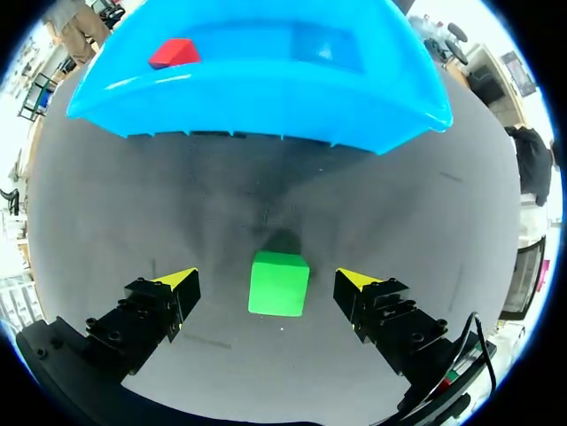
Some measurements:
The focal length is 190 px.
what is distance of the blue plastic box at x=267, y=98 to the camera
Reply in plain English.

Roughly 7.3 centimeters from the viewpoint.

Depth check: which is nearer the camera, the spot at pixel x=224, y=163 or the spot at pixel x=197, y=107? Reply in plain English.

The nearer one is the spot at pixel x=197, y=107.

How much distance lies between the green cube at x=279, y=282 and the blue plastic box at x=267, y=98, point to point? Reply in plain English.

Around 8.7 centimeters.

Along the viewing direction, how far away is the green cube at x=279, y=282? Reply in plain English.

9.0 centimeters or so.

